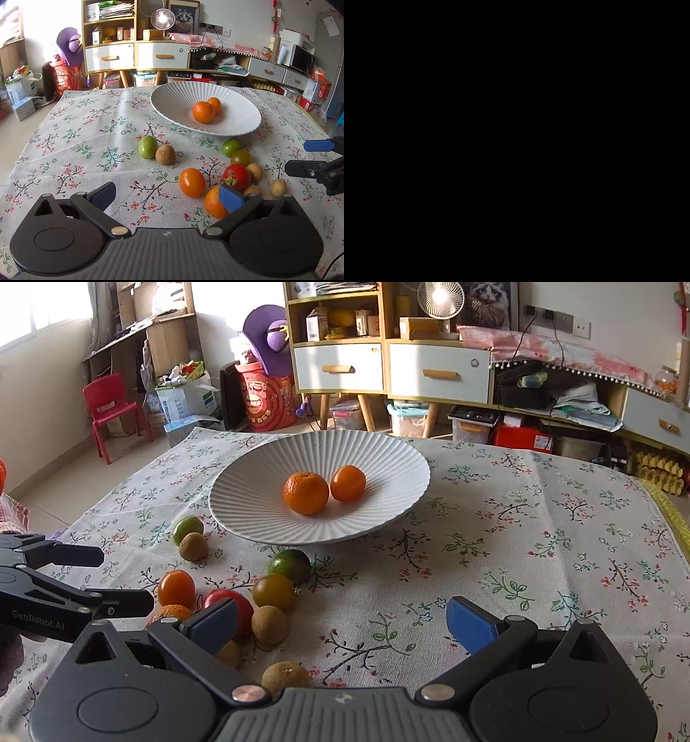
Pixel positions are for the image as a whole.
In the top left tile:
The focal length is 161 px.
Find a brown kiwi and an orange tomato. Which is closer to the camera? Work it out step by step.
Brown kiwi: pixel (165, 154), depth ≈ 20.7 cm
Orange tomato: pixel (192, 182), depth ≈ 17.1 cm
Depths: 17.1 < 20.7
Answer: orange tomato
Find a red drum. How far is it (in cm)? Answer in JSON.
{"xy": [65, 78], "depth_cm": 99.3}
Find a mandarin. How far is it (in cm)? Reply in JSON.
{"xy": [213, 204], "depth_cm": 15.0}
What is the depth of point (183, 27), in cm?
105.8
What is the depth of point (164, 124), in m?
0.278
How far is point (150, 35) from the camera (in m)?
0.884
